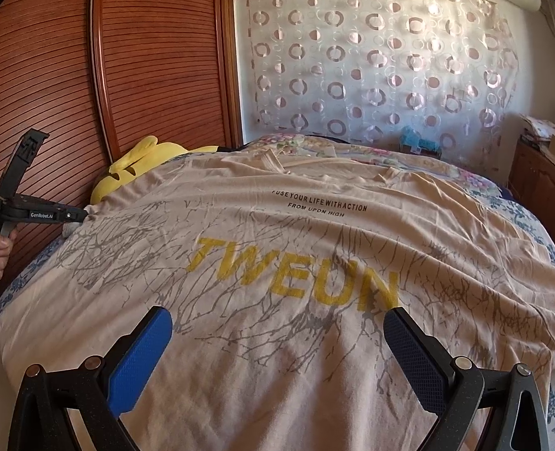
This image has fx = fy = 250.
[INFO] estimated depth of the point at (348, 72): 1659 millimetres.
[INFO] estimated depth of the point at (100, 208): 314 millimetres.
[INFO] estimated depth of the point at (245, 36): 1772 millimetres.
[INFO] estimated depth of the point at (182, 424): 98 millimetres.
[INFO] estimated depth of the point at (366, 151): 1242 millimetres.
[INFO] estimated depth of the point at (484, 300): 140 millimetres.
